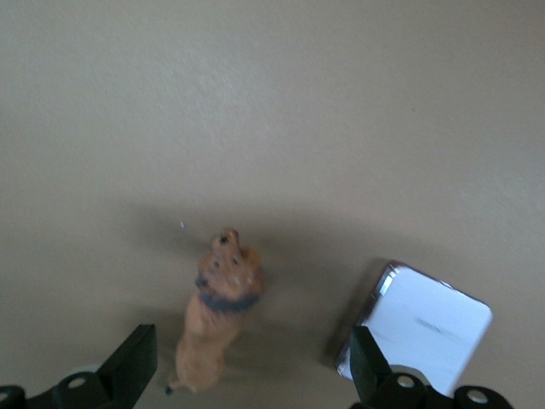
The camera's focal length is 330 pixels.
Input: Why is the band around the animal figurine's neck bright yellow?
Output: It isn't yellow; the band is dark.
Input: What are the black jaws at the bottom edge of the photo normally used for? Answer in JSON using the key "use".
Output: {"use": "gripping and picking up objects"}
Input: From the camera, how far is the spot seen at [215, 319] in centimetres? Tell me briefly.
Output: Estimated at 18.0cm.
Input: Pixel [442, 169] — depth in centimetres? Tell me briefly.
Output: 22.3cm, roughly.
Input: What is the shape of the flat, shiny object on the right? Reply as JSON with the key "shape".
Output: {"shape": "rectangle with rounded corners"}
